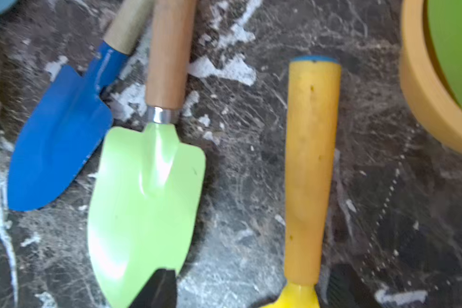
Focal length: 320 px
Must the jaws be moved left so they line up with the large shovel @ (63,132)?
yep

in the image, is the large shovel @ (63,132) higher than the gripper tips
yep

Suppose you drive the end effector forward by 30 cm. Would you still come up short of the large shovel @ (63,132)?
nope

